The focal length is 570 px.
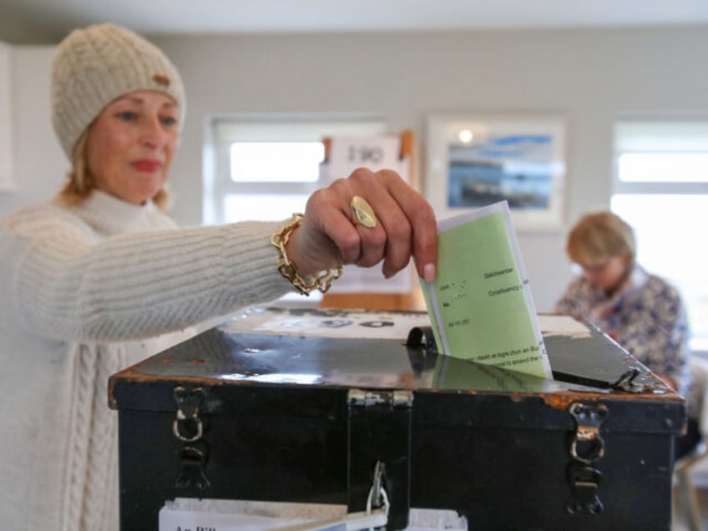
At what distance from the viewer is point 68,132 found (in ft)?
2.95

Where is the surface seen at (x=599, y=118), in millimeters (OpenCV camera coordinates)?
(1217, -732, 2832)

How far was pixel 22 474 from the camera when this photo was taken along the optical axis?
728 mm

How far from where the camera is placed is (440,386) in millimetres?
422

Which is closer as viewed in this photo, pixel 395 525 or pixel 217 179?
pixel 395 525

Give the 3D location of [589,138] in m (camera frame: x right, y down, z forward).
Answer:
(1.17, -0.63, 2.84)

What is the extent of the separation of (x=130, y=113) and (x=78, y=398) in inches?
17.9

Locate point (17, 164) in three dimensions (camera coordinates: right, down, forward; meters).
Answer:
(-1.60, -0.48, 2.71)

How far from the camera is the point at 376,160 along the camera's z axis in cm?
264

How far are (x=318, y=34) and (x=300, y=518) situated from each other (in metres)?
2.85

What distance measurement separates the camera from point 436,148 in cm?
290

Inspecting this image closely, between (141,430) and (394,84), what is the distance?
8.86 ft

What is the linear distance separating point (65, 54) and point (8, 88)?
6.92 feet

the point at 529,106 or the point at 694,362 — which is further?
the point at 529,106

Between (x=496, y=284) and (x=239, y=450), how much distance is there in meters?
0.24

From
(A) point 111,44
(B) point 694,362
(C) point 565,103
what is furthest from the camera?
(C) point 565,103

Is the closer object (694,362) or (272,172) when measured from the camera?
(694,362)

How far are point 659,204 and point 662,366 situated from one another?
1372 millimetres

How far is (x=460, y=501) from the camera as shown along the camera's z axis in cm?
43

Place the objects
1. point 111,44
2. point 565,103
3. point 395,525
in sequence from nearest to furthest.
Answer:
point 395,525 < point 111,44 < point 565,103

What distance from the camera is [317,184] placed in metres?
3.02

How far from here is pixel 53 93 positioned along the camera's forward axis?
2.97 feet

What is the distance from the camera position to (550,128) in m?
2.83
